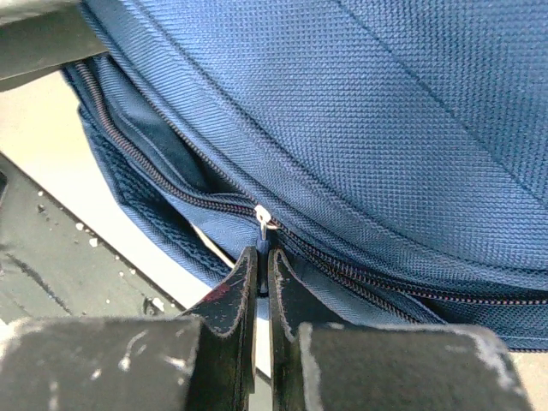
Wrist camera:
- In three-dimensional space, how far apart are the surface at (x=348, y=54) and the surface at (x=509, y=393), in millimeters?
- That's roughly 86 millimeters.
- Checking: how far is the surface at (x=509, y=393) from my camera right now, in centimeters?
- It's roughly 3.1 centimeters from the lens.
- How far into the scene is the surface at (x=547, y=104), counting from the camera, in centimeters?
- Maybe 8.5 centimeters.
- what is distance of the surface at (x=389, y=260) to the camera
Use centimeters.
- 12.8 centimeters or so.
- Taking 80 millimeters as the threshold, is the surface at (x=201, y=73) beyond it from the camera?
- yes
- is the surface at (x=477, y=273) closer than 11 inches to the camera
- yes
